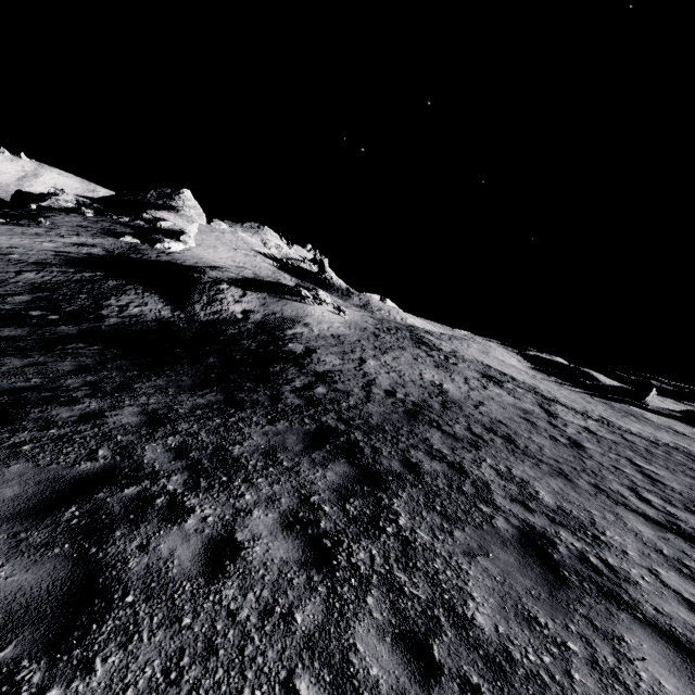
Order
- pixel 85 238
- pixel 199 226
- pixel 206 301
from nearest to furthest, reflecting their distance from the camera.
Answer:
pixel 206 301
pixel 85 238
pixel 199 226

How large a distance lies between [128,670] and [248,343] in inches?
589

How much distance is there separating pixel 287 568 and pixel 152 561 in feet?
4.12

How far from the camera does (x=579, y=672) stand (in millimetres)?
3031

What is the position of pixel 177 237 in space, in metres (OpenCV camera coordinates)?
(-23.70, -15.37, 48.47)

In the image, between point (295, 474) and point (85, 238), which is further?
point (85, 238)

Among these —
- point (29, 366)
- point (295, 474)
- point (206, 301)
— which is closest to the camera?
point (295, 474)

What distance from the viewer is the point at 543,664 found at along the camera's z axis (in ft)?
9.98

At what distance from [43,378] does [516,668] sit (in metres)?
9.60

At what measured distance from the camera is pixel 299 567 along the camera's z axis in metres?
3.55

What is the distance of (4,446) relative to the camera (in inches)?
179

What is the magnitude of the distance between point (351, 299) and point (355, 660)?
187ft

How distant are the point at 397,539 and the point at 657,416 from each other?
150ft

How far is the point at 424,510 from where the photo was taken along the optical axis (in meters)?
5.21

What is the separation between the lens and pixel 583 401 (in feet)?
93.9

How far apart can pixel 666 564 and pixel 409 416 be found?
605cm

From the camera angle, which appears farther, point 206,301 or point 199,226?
point 199,226

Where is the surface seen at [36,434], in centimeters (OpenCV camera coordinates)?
(-450, 127, 503)

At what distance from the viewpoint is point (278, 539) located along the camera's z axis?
391 centimetres

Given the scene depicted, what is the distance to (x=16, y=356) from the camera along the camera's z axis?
29.4 feet

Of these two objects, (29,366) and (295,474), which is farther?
(29,366)

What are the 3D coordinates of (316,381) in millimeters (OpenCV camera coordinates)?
(-1092, 1207, 12266)

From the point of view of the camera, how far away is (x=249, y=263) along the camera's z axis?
5728 centimetres
